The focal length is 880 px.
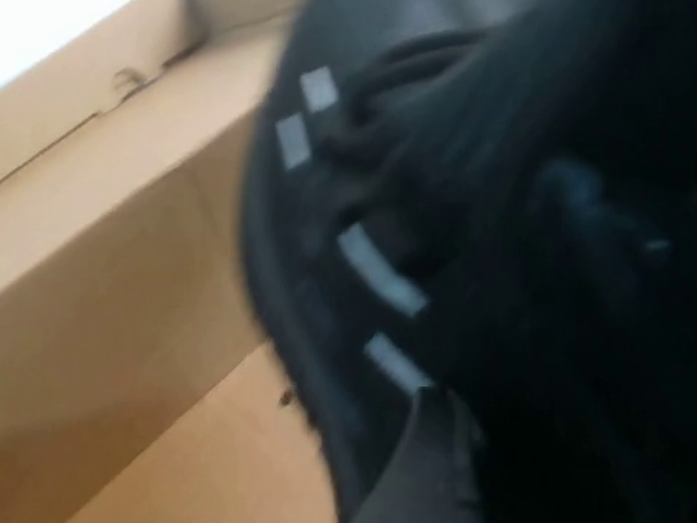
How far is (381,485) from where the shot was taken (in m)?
0.084

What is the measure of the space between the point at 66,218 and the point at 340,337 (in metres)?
0.231

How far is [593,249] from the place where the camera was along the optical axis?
0.111 meters

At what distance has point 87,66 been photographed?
511 millimetres

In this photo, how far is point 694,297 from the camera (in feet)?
0.361

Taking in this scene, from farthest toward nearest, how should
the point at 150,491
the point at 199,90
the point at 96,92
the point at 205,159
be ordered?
the point at 96,92
the point at 199,90
the point at 150,491
the point at 205,159

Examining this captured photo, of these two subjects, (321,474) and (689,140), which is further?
(321,474)

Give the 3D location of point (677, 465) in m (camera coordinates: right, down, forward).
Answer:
(0.042, 0.026, 0.110)

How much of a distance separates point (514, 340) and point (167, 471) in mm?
305

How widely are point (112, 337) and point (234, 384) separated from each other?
0.256ft

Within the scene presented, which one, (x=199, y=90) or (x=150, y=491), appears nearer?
(x=150, y=491)

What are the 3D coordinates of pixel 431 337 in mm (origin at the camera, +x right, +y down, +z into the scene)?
(12, 11, 126)

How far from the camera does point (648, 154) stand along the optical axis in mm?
108

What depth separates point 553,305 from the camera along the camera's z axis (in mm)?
114

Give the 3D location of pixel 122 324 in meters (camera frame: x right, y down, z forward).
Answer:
(-0.089, 0.025, 0.354)

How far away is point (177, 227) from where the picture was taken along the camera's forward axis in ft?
1.155

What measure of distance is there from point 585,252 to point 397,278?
3.1 cm

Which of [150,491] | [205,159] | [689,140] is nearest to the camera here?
[689,140]

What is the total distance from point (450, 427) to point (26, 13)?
1.492 ft

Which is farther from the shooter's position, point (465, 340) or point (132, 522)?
point (132, 522)

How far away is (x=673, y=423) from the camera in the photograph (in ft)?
0.363

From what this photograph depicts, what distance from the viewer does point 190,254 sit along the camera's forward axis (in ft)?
1.195

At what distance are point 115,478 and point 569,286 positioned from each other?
32.2 cm
